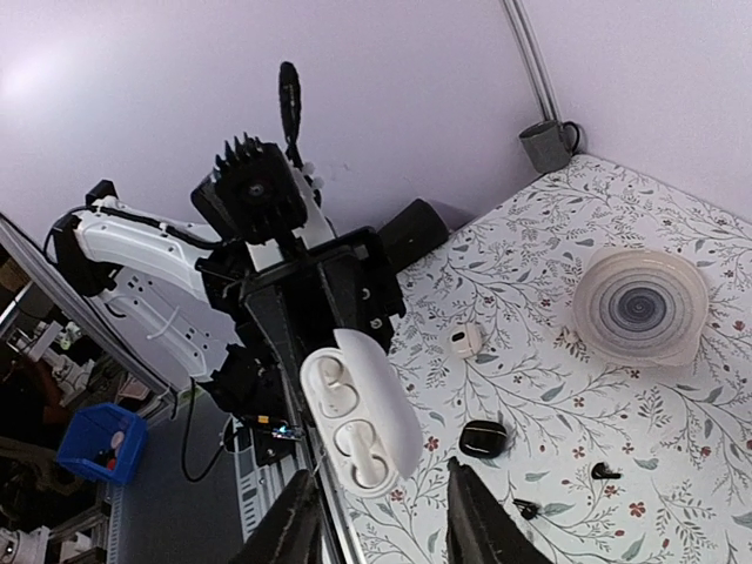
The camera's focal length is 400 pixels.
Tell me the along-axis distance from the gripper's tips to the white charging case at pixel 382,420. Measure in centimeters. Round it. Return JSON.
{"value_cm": 4}
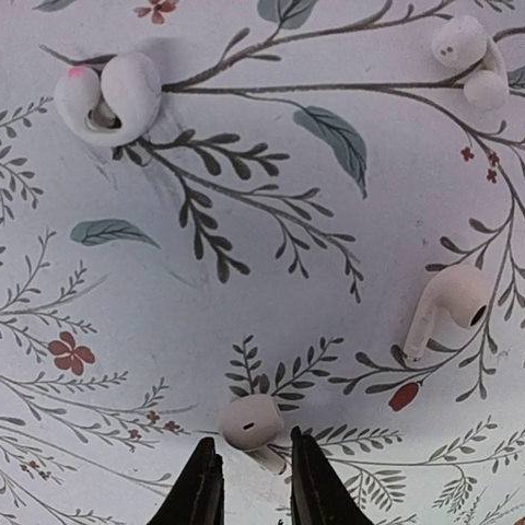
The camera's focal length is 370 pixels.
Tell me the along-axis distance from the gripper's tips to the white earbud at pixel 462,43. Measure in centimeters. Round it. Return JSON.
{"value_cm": 3}
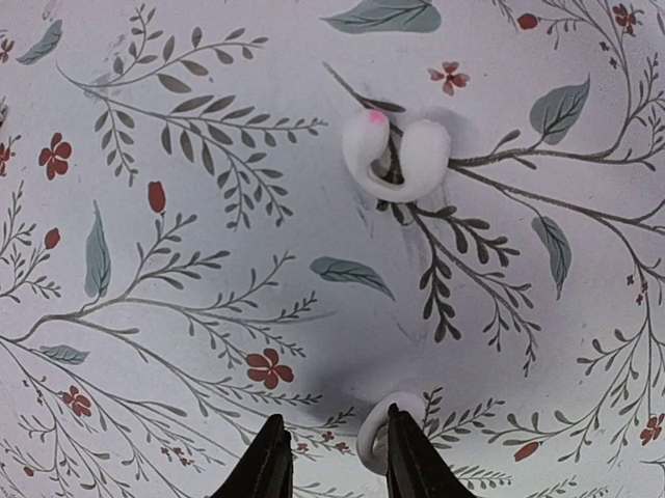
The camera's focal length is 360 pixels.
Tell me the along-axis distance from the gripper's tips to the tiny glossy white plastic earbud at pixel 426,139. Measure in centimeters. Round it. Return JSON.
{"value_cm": 2}
